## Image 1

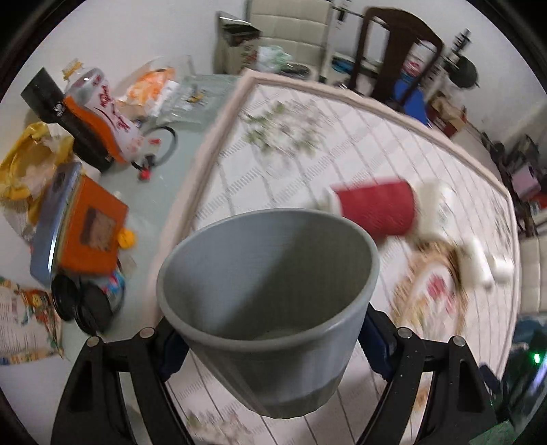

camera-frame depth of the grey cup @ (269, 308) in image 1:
13cm.
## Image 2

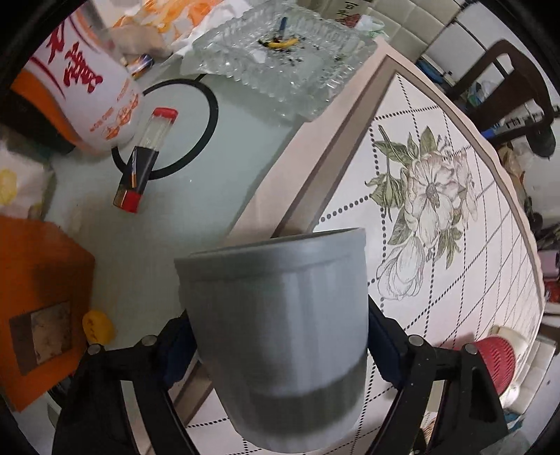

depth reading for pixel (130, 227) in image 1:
26cm.
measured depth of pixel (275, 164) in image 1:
30cm.
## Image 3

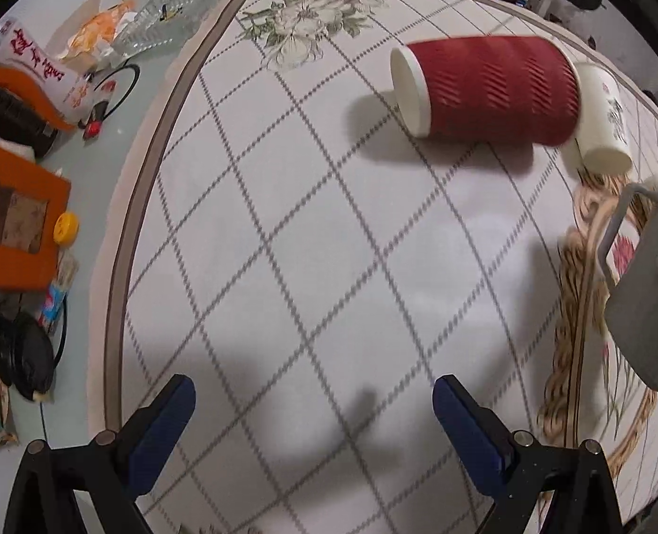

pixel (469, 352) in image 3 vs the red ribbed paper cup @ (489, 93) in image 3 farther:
Pixel (469, 352) in image 3.
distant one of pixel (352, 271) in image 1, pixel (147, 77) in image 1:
Pixel (147, 77) in image 1.
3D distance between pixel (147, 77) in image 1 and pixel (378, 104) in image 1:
49cm.
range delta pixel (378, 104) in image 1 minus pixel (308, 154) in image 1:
5cm.
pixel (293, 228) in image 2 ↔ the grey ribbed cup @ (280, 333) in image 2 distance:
9cm.
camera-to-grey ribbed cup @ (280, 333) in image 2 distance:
7cm.
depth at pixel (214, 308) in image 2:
7cm.
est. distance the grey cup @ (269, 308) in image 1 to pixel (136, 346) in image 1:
9cm.
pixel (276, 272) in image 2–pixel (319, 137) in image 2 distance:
12cm.
